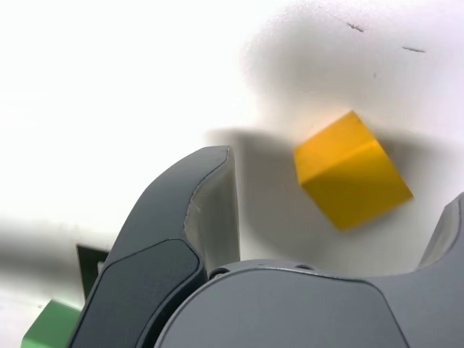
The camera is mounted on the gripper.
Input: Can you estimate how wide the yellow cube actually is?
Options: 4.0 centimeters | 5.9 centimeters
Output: 4.0 centimeters
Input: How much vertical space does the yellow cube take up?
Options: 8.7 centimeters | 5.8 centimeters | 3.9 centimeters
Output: 3.9 centimeters
